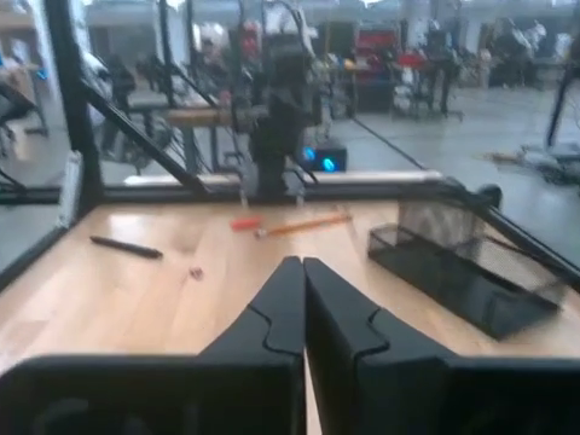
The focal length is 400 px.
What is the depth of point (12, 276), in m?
0.531
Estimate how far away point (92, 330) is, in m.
0.423
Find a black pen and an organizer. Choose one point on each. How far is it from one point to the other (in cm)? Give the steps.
Black pen: at (148, 253), depth ≈ 57.8 cm
Organizer: at (473, 278), depth ≈ 48.9 cm
Offset in the image plane ≈ 43.1 cm
Depth offset = 57.8 - 48.9 = 8.9 cm
Distance = sqrt(offset in the image plane^2 + depth offset^2) = sqrt(43.1^2 + 8.9^2) = 44.0 cm
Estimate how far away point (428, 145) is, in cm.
428.4
